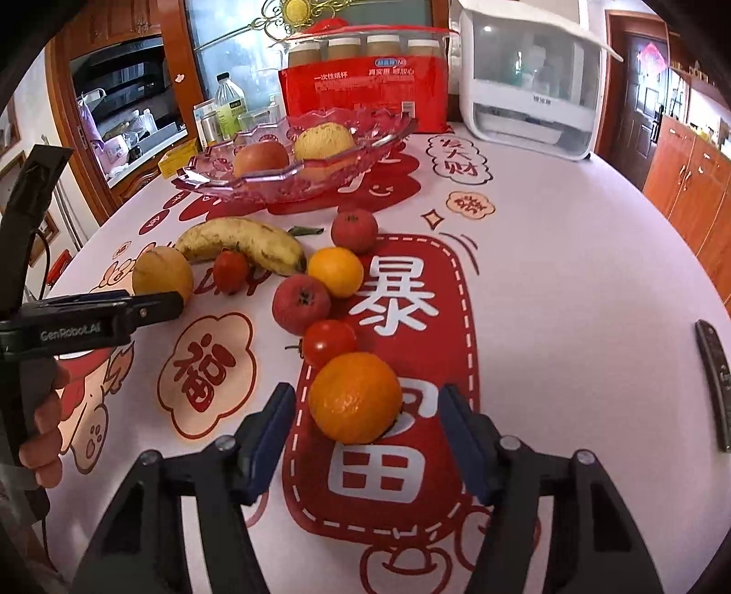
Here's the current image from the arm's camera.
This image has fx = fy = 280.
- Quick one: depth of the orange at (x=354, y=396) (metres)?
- 0.105m
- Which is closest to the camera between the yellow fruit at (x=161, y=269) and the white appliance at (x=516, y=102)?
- The yellow fruit
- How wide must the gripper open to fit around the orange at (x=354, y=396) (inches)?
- 1.5in
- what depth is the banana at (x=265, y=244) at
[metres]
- 0.183m
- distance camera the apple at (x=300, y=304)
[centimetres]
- 14.6cm
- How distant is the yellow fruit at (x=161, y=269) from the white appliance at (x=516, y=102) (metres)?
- 0.513m
